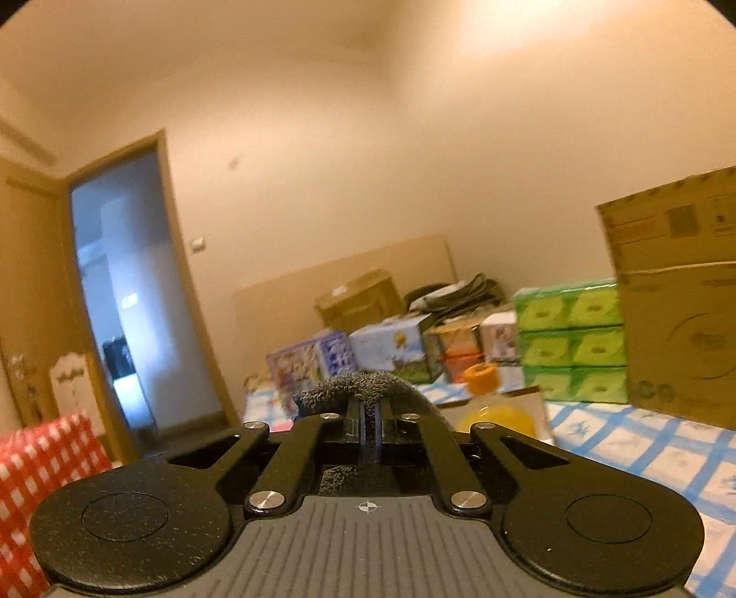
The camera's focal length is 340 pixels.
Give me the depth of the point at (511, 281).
1.62 m
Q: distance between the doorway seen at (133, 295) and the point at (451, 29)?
3.17 m
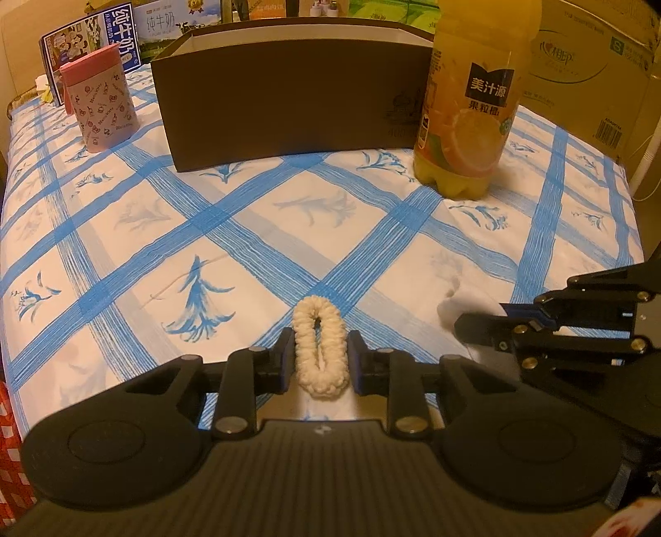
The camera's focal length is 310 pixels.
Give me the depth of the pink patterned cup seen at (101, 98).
0.27 m
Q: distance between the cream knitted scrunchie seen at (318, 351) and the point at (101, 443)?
0.12 m
